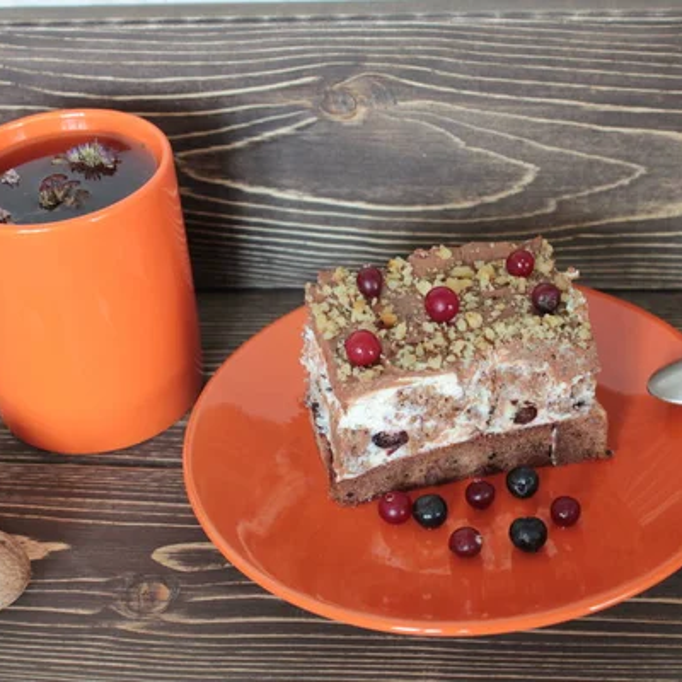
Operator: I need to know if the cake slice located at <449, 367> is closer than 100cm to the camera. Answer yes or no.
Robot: Yes.
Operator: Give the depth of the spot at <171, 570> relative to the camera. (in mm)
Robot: 573mm.
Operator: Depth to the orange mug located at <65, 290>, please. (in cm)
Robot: Somewhere near 56.8cm.
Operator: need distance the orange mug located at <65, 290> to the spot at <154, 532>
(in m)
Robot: I get 0.088m.
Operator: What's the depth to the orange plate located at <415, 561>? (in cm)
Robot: 56.1cm, roughly.
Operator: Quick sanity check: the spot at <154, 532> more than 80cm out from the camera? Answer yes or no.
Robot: No.
